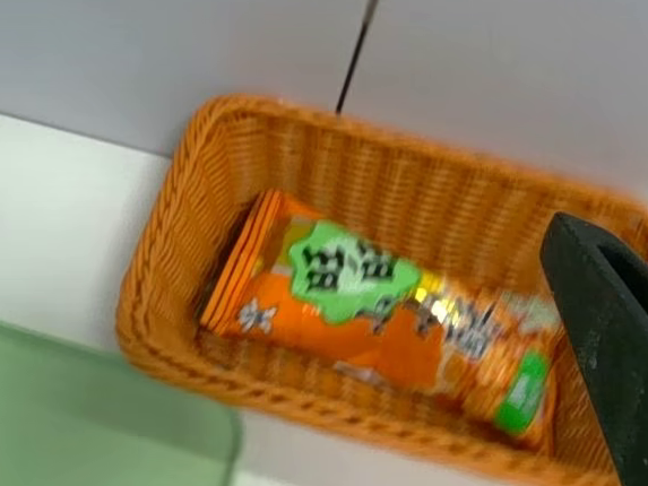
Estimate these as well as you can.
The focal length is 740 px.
How far back from the lens is the orange snack bag seen at [386, 309]?
around 424 mm

The point at [468, 233] or the point at [314, 24], which one's closer?
the point at [314, 24]

how far away is the point at [268, 157] from the camera in this shot
around 488 mm

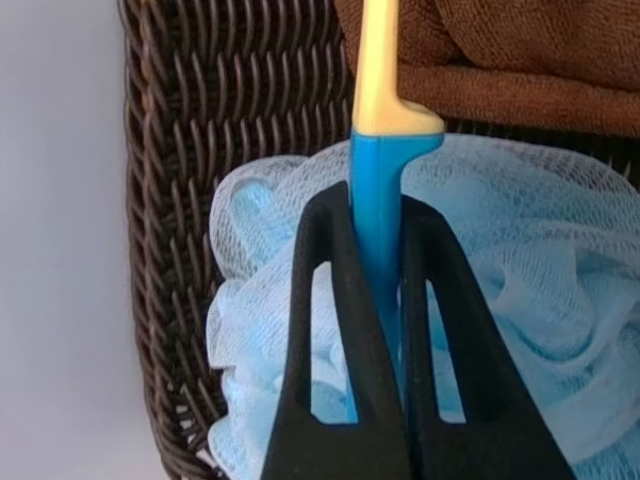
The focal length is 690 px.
How far back from the lens is the point at [260, 251]?
around 164 mm

The light blue bath pouf seen at [580, 316] or the point at [134, 370], which one's closer?
the light blue bath pouf seen at [580, 316]

how far away is the point at [13, 363] from the camera in this shot
around 214 mm

